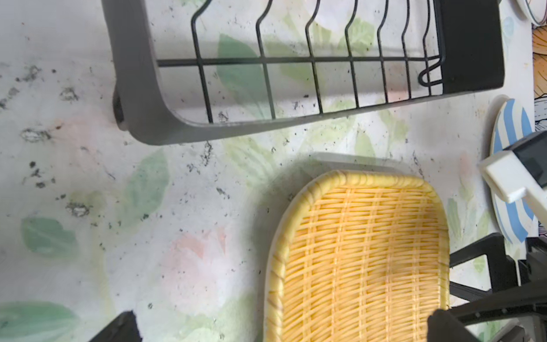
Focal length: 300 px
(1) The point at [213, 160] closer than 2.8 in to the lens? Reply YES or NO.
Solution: NO
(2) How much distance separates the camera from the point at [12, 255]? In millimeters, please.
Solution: ~119 mm
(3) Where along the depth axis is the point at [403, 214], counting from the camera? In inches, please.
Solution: ~9.9 in
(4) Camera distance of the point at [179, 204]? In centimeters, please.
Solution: ~15.5 cm
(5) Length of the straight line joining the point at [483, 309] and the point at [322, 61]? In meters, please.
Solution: ~0.185 m
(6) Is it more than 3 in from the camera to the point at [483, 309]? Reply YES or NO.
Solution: YES
